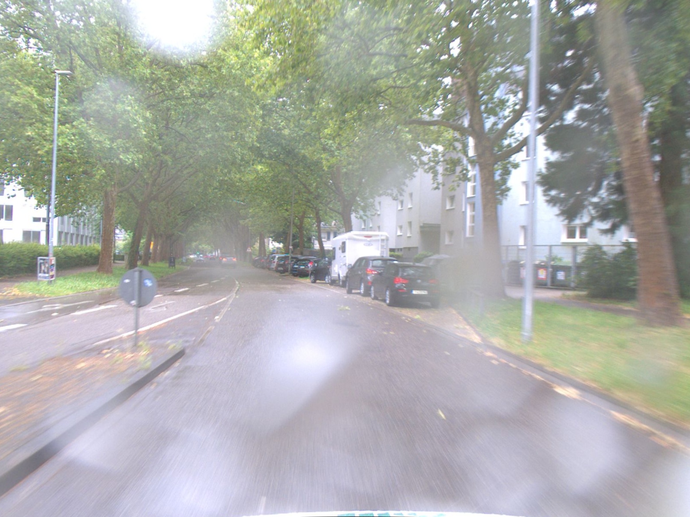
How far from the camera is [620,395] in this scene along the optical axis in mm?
7284

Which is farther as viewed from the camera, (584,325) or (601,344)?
(584,325)

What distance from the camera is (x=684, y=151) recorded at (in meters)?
23.1

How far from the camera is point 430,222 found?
67321mm

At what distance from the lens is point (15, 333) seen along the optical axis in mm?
12875

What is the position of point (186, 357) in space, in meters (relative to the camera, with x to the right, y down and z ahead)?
(-2.40, 1.43, 10.63)

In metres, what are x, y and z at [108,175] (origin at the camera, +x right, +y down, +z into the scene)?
(-11.27, -3.81, 33.43)

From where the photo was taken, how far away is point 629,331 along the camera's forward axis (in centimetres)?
1272

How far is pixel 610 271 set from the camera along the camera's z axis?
80.1ft

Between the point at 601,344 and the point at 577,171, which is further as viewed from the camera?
the point at 577,171

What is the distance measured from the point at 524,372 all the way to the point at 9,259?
33.4 metres

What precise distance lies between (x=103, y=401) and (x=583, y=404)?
4.85m

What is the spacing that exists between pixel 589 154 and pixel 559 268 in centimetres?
921

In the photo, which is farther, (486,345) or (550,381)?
(486,345)

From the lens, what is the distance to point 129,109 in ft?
109

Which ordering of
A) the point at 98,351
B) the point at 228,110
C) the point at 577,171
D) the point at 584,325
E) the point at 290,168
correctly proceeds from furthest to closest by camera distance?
the point at 290,168 > the point at 228,110 > the point at 577,171 > the point at 584,325 > the point at 98,351

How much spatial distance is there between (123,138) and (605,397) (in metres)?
38.3

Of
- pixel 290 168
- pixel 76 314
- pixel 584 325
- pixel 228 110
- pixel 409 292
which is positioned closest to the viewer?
pixel 584 325

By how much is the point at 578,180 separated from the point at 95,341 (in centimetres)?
1933

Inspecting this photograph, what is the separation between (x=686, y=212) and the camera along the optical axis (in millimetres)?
21754

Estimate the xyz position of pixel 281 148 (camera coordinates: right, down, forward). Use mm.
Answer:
(-4665, -7688, 51181)

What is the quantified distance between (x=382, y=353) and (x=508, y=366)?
2061 millimetres

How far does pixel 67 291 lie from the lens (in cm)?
2619
